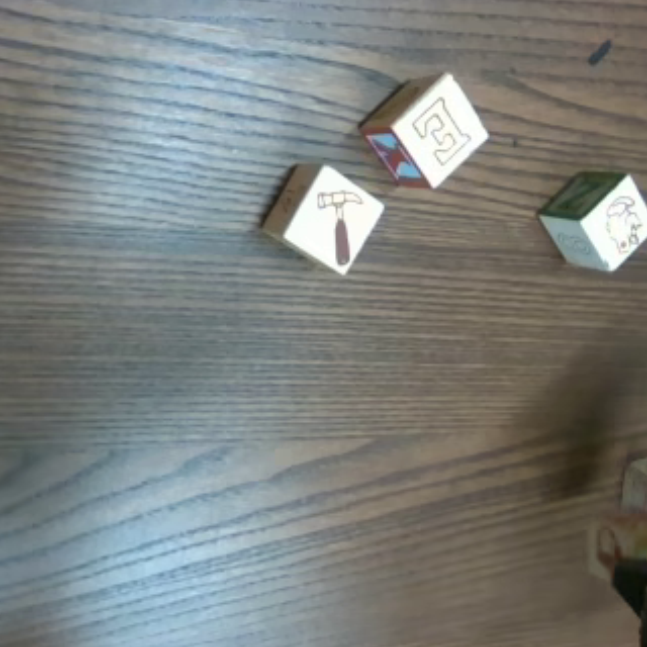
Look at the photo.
If the arm picks up objects in order from the right of the image to the left, which does it grab first, the hammer block at pixel [332, 215] or the green-sided block at pixel [595, 221]? the green-sided block
Trimming the picture from its left side, which would disappear sooner: the red-and-blue block at pixel [427, 130] or the green-sided block at pixel [595, 221]? the red-and-blue block
Suppose a robot drags the red-and-blue block at pixel [427, 130] a little to the left. Relative to the image, is that toward the centre or away from the centre? toward the centre
